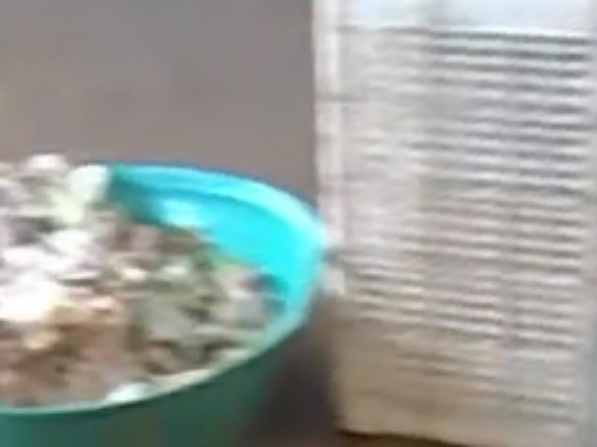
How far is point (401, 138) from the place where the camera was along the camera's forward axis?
5.307 feet

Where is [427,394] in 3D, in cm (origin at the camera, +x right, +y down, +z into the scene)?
(14.0, 18.5, 170.8)

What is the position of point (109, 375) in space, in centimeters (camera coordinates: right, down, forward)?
(-20.6, 16.6, 167.8)

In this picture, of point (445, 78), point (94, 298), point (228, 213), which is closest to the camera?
point (445, 78)

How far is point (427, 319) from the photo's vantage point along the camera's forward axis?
1.69 m

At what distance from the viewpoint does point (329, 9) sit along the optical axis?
61.13 inches

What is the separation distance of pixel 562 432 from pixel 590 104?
36.4cm

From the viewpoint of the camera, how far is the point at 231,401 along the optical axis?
157.7 centimetres

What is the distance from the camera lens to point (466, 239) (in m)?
1.65

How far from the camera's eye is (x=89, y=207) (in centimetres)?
200.1

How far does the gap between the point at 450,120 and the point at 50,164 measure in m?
0.65

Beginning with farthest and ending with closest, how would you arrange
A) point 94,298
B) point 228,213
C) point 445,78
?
point 228,213 > point 94,298 > point 445,78

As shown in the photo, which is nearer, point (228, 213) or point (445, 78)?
point (445, 78)

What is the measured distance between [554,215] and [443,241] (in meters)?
0.12

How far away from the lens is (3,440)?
1.54m

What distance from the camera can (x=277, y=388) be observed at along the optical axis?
1.75 metres

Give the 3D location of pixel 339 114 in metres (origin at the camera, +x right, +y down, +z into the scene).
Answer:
(0.043, -0.113, 1.615)

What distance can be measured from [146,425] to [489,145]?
1.481 ft

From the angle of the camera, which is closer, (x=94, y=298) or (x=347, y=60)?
(x=347, y=60)

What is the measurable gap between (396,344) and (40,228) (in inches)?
20.27

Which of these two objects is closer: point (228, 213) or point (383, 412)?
point (383, 412)

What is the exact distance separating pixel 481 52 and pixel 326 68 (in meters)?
0.16

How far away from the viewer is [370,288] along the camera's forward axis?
1.70m
